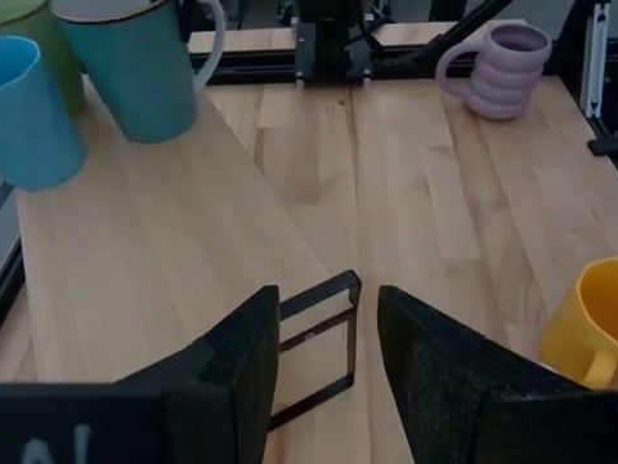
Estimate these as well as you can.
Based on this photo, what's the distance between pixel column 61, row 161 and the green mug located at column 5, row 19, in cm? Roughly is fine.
~13 centimeters

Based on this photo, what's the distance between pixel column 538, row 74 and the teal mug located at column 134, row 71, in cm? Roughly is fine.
~50 centimeters

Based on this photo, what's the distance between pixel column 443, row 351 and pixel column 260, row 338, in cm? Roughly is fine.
~3 centimeters

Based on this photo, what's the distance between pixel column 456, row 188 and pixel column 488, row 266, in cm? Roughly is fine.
~12 centimeters

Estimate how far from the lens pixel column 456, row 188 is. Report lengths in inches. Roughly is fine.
I'd estimate 21 inches.

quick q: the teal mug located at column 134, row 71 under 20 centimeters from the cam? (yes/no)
no

